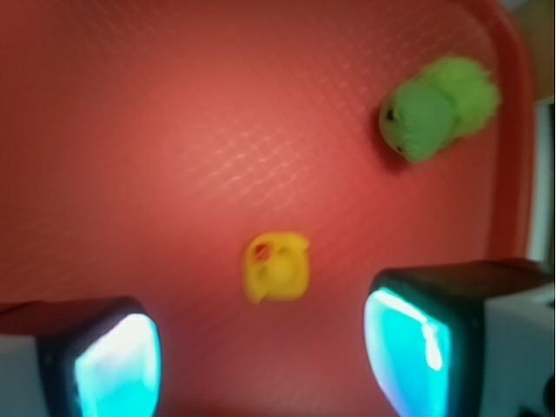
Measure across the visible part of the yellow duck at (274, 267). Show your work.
Actual size ≈ 3.4 cm
Edge pixels: (242, 268), (308, 266)
Size in pixels = sqrt((308 - 242)^2 + (268 - 266)^2) = 66 px
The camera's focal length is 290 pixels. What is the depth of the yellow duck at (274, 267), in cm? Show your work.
Depth = focal length * actual size / size in pixels = 290 * 3.4 / 66 = 14.9 cm
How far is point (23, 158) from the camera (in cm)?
13.2
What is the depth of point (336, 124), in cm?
15.3
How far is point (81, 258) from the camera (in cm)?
13.5
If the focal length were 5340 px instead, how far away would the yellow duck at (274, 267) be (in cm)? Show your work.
Depth = focal length * actual size / size in pixels = 5340 * 3.4 / 66 = 275.1 cm
